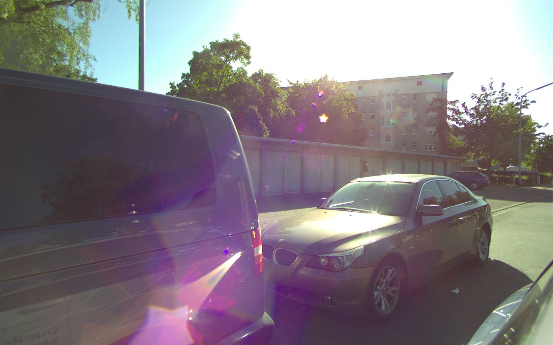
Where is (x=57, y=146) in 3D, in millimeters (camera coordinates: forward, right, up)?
(1268, -955, 97)

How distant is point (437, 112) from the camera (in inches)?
1812

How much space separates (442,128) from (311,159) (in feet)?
107

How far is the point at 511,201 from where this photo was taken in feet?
45.9

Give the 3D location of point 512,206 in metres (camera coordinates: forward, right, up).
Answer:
(12.40, 10.39, -1.55)

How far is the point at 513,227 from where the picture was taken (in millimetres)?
7542

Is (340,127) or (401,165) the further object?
(340,127)

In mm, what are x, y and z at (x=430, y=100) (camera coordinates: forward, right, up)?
(46202, 25416, 10675)

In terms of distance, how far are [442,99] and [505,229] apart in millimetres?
40472

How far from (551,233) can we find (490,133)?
30.3 m

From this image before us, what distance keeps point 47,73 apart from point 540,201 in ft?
63.2

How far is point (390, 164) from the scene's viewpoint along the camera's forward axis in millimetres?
21622

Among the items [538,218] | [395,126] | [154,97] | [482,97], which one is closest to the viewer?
[154,97]

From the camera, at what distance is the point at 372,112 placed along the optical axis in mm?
49388

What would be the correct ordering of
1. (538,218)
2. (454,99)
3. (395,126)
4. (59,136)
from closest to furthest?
(59,136) → (538,218) → (454,99) → (395,126)

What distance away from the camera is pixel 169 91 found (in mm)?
1637

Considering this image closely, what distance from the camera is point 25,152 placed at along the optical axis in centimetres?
113

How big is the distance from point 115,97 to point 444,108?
47.2m

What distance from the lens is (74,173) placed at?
1.26 meters

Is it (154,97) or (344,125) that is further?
(344,125)

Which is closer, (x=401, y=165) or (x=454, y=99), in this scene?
(x=401, y=165)

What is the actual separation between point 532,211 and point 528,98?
90.0 feet

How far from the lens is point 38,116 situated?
124cm
